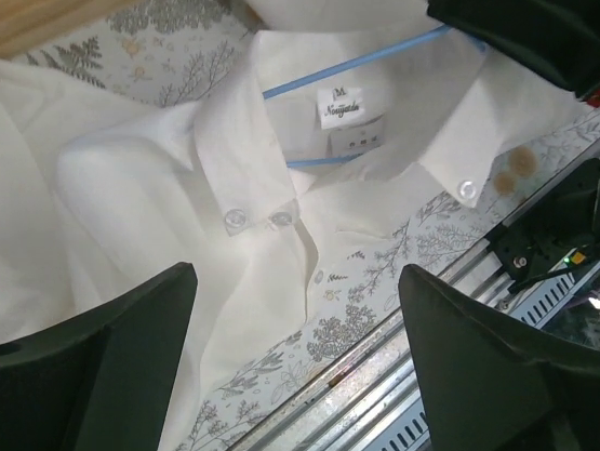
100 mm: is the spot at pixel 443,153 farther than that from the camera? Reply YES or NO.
YES

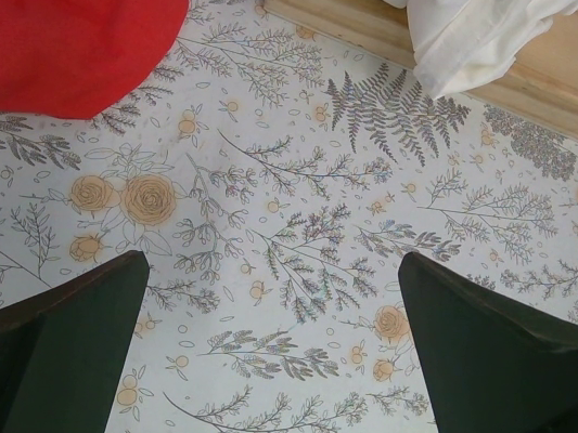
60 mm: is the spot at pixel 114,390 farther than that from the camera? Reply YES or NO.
YES

